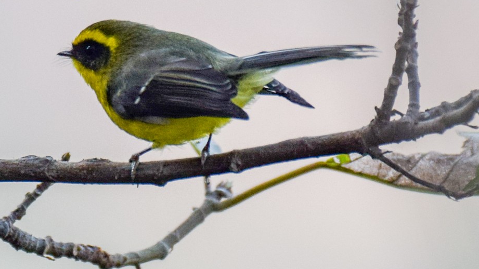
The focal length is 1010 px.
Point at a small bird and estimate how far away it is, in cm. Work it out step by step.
Location: (180, 80)
Endpoints: (61, 55), (370, 55)
Span in pixels = 370 - 61 = 309 px
Actual span ~ 11.0 cm
Distance = focal length * actual span / span in pixels = 1010 * 11.0 / 309 = 36.0 cm
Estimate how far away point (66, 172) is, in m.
0.27
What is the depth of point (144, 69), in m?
0.38
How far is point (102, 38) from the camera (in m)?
0.41
